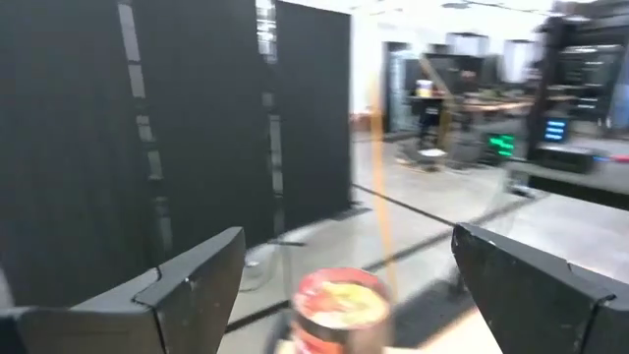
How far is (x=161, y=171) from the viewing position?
1.481 metres

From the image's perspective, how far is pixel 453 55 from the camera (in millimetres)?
4075

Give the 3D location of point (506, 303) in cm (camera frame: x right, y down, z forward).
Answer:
(4.8, 3.1, 8.0)

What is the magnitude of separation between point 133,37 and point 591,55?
1.525m

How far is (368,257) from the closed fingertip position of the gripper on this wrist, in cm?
237.8

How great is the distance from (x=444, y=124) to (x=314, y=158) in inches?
118.68

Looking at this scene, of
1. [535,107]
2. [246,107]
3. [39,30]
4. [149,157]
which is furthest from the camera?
[246,107]

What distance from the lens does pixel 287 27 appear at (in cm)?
167.3

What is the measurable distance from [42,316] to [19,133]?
5.032ft

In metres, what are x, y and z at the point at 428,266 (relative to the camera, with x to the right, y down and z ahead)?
(0.796, 0.614, 2.256)

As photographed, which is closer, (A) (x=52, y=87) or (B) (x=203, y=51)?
(A) (x=52, y=87)

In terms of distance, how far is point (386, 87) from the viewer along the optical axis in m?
4.623

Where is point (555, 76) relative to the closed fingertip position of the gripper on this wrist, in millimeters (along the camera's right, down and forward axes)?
(633, -300, 738)

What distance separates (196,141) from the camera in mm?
1539

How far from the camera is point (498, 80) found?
417.3 centimetres

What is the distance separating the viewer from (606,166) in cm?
86.0

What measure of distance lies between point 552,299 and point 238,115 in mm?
1669

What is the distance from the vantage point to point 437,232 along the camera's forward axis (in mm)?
2728

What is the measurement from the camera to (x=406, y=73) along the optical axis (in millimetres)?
4387

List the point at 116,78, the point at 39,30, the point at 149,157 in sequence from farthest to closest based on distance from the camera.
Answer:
the point at 149,157 > the point at 116,78 > the point at 39,30

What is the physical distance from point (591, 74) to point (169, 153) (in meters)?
1.545

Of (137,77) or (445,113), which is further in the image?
(445,113)

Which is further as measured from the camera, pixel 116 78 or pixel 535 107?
pixel 116 78

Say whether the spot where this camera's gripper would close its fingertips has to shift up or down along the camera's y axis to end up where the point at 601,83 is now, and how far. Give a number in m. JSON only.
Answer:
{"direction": "up", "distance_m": 0.260}

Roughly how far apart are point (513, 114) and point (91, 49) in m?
4.549

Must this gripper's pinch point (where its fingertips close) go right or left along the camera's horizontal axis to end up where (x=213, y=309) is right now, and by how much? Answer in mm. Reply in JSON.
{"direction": "left", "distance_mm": 37}

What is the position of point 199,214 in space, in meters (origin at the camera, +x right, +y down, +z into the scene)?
(-0.612, 0.179, 1.652)
